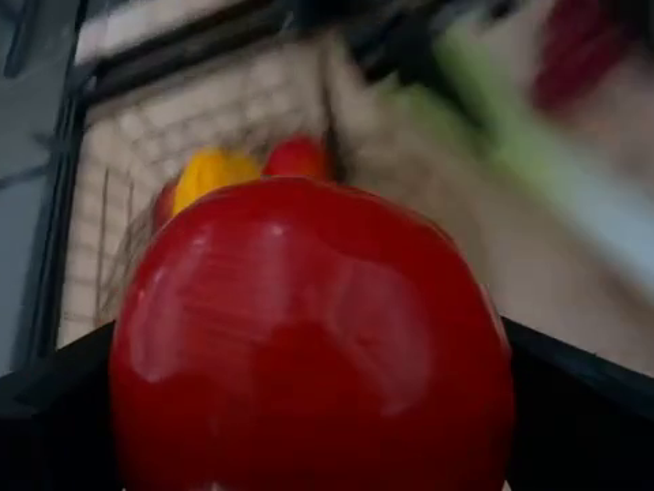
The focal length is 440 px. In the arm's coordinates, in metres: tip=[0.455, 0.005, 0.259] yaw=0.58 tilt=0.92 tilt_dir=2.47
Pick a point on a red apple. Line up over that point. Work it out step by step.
Red apple: at (311, 340)
Spot straight below the gripper: (314, 326)
Gap right in the picture: about 0.012 m
Gap up in the picture: about -0.017 m
Picture right, in the arm's axes = (cos(yaw), sin(yaw)) = (cos(0.58), sin(0.58)) = (0.836, 0.548)
Picture up, in the arm's axes = (-sin(yaw), cos(yaw)) = (-0.548, 0.836)
Move = gap right * picture right + gap up * picture up = 0.012 * (0.836, 0.548) + (-0.017) * (-0.548, 0.836) = (0.019, -0.008) m
New position = tip + move = (0.455, 0.005) + (0.019, -0.008) = (0.474, -0.003) m
Length of the move = sqrt(0.019^2 + (-0.008)^2) = 0.021 m
Lined up to begin with (within 0.02 m)? 0.021 >= 0.02, so no
